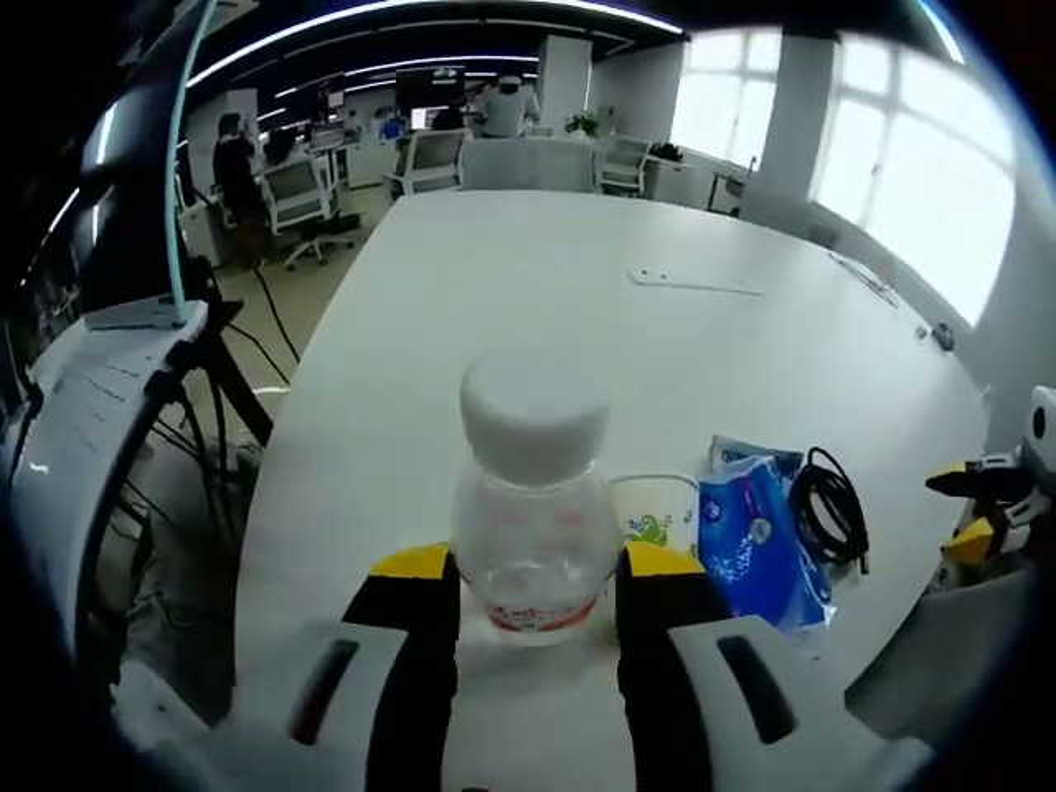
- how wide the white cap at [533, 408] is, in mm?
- It's about 27mm across.
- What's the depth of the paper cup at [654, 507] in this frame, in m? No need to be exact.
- Depth: 0.17m.
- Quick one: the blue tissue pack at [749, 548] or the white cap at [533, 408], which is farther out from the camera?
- The blue tissue pack is further away.
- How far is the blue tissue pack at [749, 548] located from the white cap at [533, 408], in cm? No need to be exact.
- I get 22cm.
